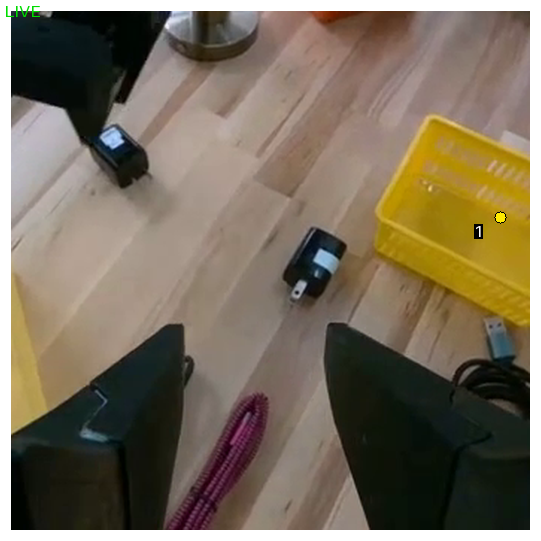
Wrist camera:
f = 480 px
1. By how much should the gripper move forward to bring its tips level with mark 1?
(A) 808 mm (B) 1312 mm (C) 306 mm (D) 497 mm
C
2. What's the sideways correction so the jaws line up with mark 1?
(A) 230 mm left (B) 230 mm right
B
